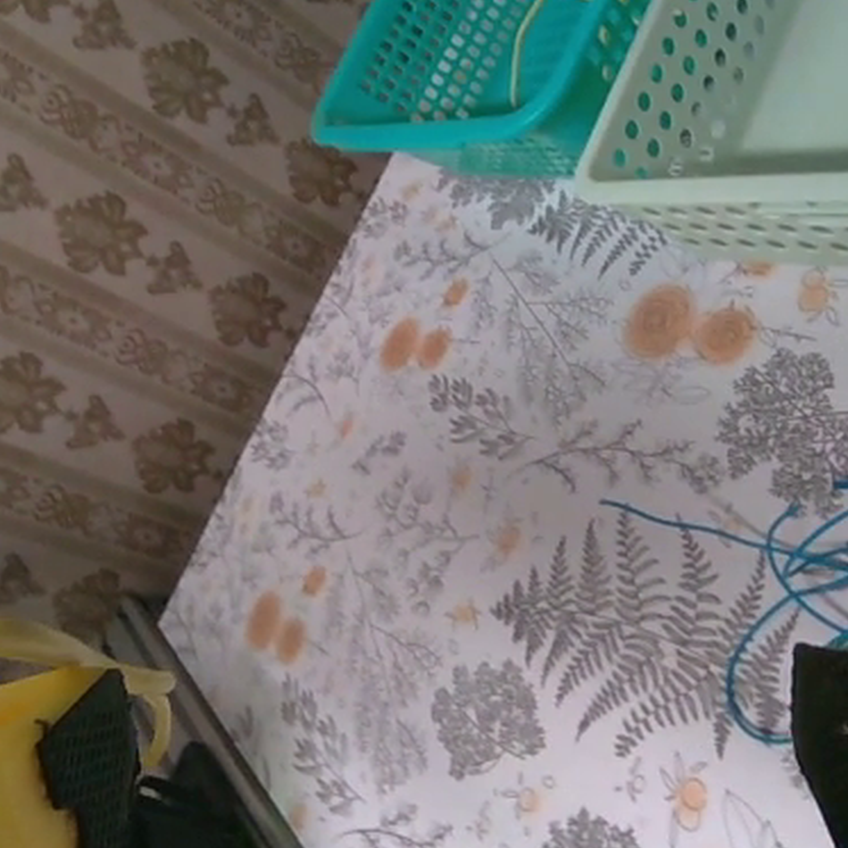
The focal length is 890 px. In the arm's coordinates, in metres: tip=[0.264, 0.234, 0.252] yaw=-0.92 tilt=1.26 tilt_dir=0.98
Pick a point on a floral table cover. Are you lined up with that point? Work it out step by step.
Floral table cover: pixel (460, 662)
Spot straight below the gripper: right of the image
Error right in the image ≈ -0.238 m
Error up in the image ≈ 0.133 m
Image right, in the arm's axes = (cos(yaw), sin(yaw)) = (cos(-0.92), sin(-0.92)) = (0.606, -0.796)
Image up, in the arm's axes = (-sin(yaw), cos(yaw)) = (0.796, 0.606)
Move = error right · image right + error up · image up = -0.238 · (0.606, -0.796) + 0.133 · (0.796, 0.606) = (-0.038, 0.270) m
New position = tip + move = (0.264, 0.234) + (-0.038, 0.270) = (0.226, 0.504) m
Distance to move = √((-0.038)² + 0.270²) = 0.273 m
Lined up (within 0.02 m)? 0.273 ≥ 0.02, so no
